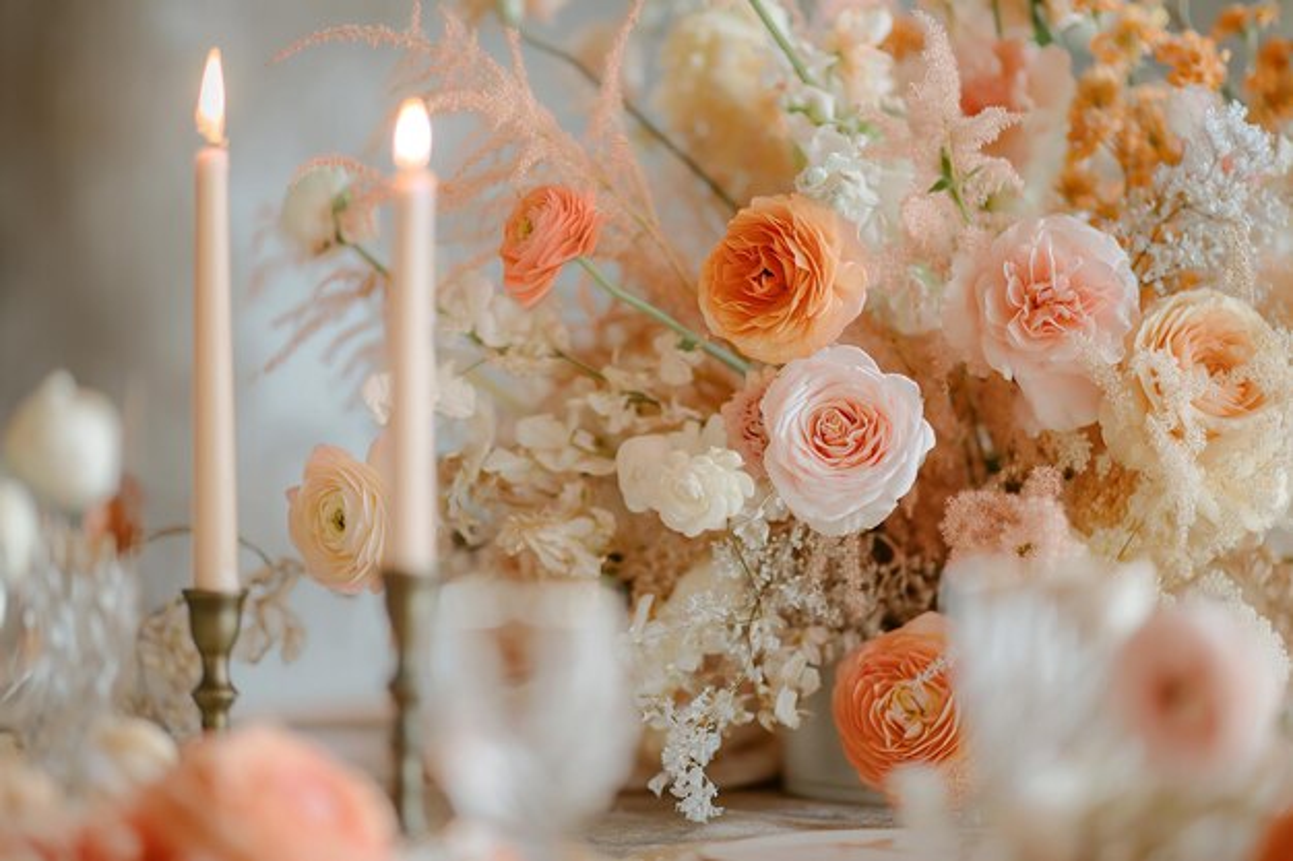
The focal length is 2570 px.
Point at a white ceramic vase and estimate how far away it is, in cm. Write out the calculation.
Pixel: (823, 756)
Endpoints: (823, 670), (833, 800)
Span in pixels = sqrt((833 - 823)^2 + (800 - 670)^2) = 130 px
True span ≈ 6.9 cm
Distance from the camera = focal length * true span / span in pixels = 2570 * 6.9 / 130 = 136.4 cm
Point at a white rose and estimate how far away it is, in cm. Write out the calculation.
Pixel: (843, 438)
Endpoints: (837, 347), (849, 531)
Span in pixels = sqrt((849 - 837)^2 + (531 - 347)^2) = 184 px
True span ≈ 8.6 cm
Distance from the camera = focal length * true span / span in pixels = 2570 * 8.6 / 184 = 120.1 cm
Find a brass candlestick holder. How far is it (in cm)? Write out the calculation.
Pixel: (407, 694)
Endpoints: (405, 572), (410, 837)
Span in pixels = sqrt((410 - 405)^2 + (837 - 572)^2) = 265 px
True span ≈ 9.7 cm
Distance from the camera = focal length * true span / span in pixels = 2570 * 9.7 / 265 = 94.1 cm
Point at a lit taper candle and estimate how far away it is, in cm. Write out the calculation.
Pixel: (213, 354)
Endpoints: (213, 48), (213, 589)
Span in pixels = 589 - 48 = 541 px
True span ≈ 21.7 cm
Distance from the camera = focal length * true span / span in pixels = 2570 * 21.7 / 541 = 103.1 cm
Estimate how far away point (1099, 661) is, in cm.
92.9
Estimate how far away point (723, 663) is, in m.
1.302
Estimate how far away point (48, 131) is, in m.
1.569
